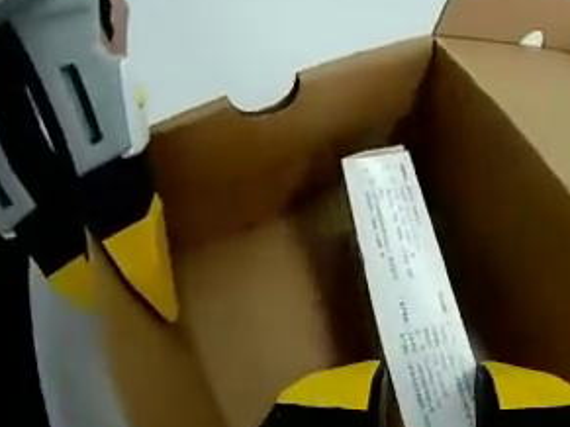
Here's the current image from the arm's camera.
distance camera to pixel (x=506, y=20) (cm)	15.9
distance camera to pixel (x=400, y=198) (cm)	15.1
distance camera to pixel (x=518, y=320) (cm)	15.2
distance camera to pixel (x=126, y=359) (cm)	12.0
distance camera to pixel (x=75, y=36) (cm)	10.9
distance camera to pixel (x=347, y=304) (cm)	19.3
